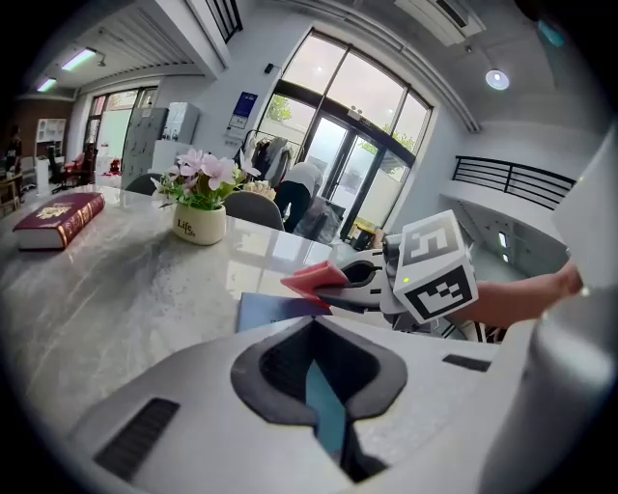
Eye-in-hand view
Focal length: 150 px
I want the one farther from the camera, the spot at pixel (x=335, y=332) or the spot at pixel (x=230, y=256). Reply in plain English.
Between the spot at pixel (x=335, y=332) and the spot at pixel (x=230, y=256), the one lying at greater depth is the spot at pixel (x=230, y=256).
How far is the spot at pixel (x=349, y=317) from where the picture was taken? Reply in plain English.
The spot at pixel (x=349, y=317) sits 25.3 cm from the camera.
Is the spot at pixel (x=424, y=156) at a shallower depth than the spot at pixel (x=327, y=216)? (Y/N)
N.
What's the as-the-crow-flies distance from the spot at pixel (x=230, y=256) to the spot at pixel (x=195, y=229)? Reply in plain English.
Going straight from the spot at pixel (x=230, y=256) to the spot at pixel (x=195, y=229) covers 9.3 cm.
